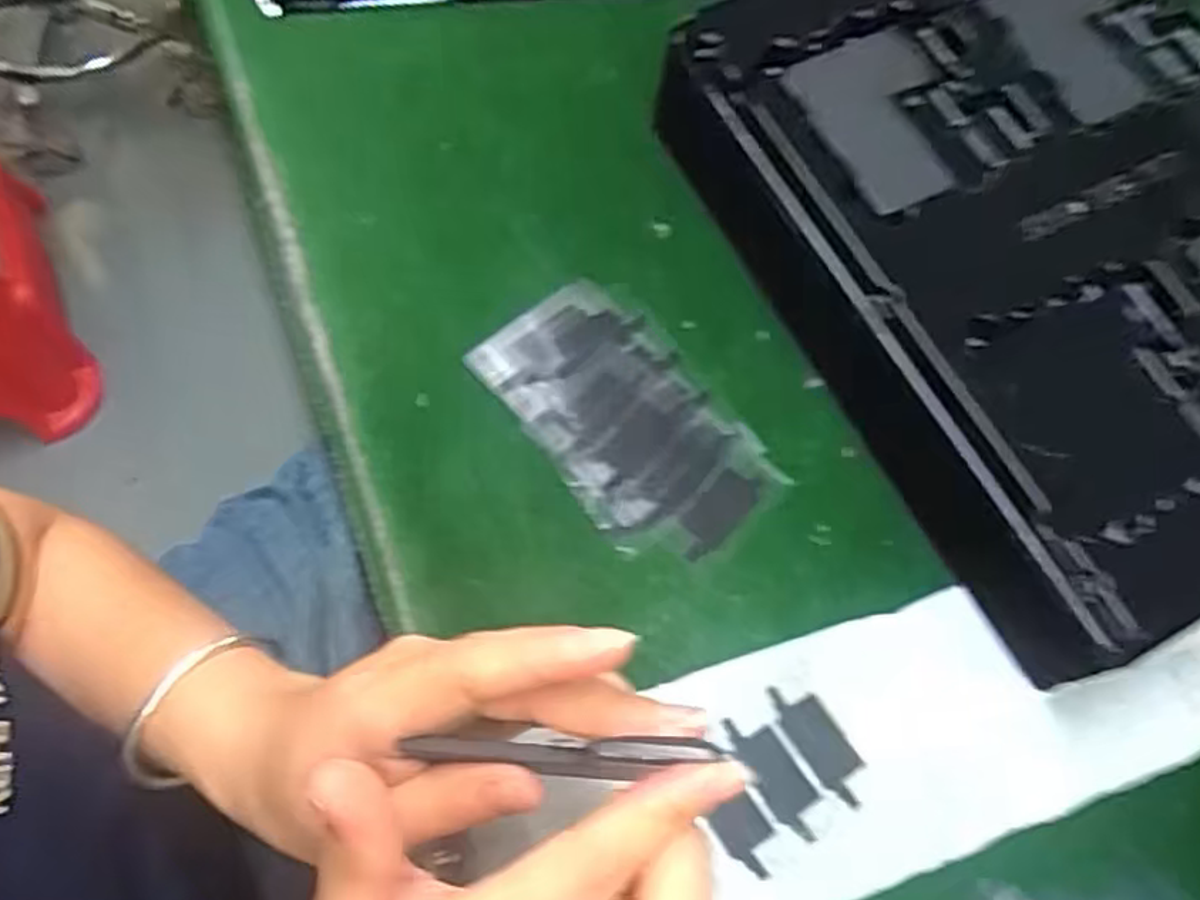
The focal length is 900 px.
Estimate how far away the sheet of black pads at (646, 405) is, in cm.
35.9
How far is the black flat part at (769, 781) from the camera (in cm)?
32.3
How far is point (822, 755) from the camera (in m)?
0.33
